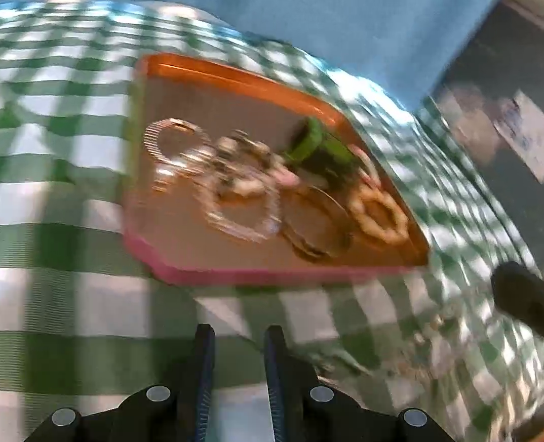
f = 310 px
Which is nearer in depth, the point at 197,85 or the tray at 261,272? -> Between the point at 197,85 and the tray at 261,272, the one more in the foreground is the tray at 261,272.
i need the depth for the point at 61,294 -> Along the camera's viewing axis, the point at 61,294 is 0.113 metres out.
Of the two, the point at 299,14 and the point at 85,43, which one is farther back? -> For the point at 299,14 versus the point at 85,43, the deeper object is the point at 299,14.
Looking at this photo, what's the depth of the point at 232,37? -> The picture puts the point at 232,37 at a depth of 0.452 metres.
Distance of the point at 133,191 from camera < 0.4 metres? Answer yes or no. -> Yes.
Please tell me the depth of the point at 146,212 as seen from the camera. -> In camera coordinates, the point at 146,212 has a depth of 0.167 metres.
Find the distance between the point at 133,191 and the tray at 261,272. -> In the real scene, the point at 133,191 and the tray at 261,272 are separated by 0.089 metres, point to point.
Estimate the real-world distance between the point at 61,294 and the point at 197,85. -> The straight-line distance between the point at 61,294 and the point at 197,85 is 0.254 metres.
